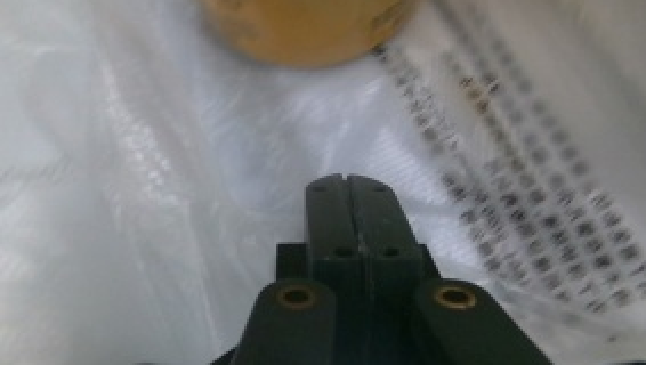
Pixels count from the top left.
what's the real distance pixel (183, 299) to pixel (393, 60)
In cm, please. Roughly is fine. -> 8 cm
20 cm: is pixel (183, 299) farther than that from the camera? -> no
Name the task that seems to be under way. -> Possibly reaching for an object
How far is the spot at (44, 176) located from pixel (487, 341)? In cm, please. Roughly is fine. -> 11 cm
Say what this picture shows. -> A closed black gripper points towards a rounded yellowish-brown object on a pale, plastic-like surface.
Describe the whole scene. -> A black gripper with its two fingers together rises from the bottom of the view over a whitish, wrinkled, plastic-like surface. A rounded yellowish-brown object is partly visible at the top, and rows of small dark marks run diagonally down the right side. The image is rather blurry.
